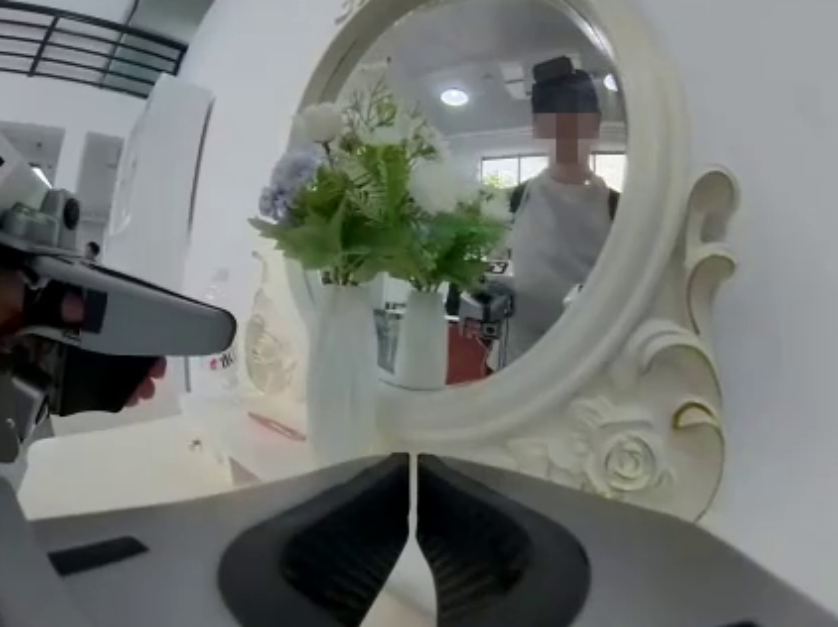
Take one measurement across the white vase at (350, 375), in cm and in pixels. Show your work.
Real size: about 6.4 cm
Opposite edges: (308, 375), (376, 375)
Apparent size = 376 - 308 = 68 px
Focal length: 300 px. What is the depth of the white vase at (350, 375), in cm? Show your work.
Distance = focal length * real size / apparent size = 300 * 6.4 / 68 = 28.2 cm
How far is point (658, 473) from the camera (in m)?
0.172
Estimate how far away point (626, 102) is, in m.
0.190
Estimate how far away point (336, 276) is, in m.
0.276
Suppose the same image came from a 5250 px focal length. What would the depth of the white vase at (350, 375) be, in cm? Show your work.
Distance = focal length * real size / apparent size = 5250 * 6.4 / 68 = 494.1 cm
